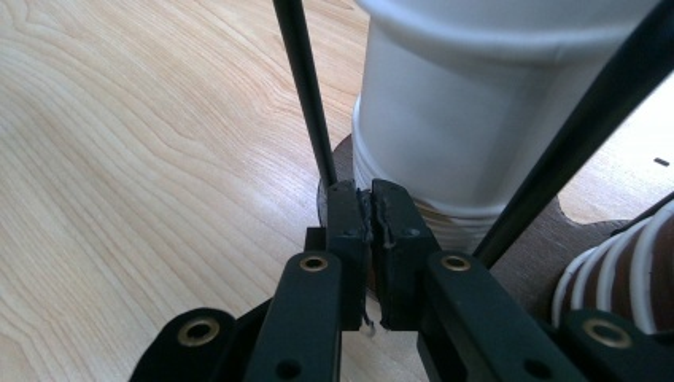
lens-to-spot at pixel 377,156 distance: 9.4 cm.
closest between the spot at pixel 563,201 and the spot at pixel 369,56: The spot at pixel 369,56.
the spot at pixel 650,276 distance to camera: 8.4 cm.
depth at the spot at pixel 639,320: 8.1 cm.
